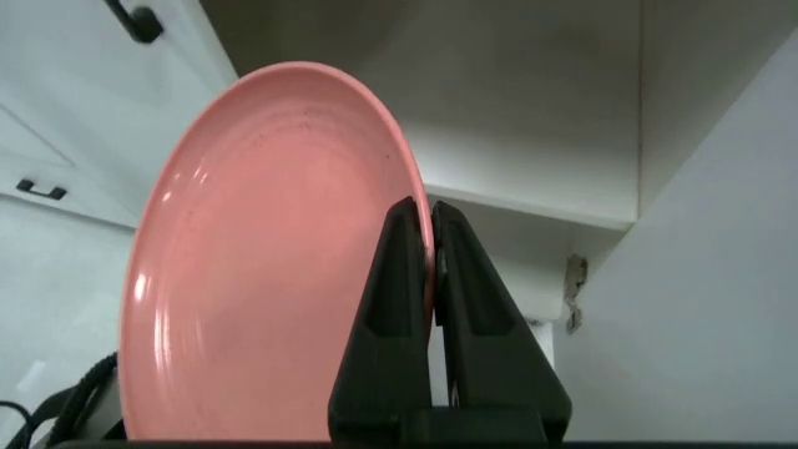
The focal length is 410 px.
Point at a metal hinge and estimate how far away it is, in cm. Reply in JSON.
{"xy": [577, 262], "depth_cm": 53.1}
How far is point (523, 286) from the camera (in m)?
0.625
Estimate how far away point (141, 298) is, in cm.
18.8
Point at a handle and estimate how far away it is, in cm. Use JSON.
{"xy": [140, 23], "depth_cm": 29.0}
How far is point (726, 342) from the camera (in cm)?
23.3
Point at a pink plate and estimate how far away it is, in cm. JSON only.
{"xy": [289, 172], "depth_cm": 16.8}
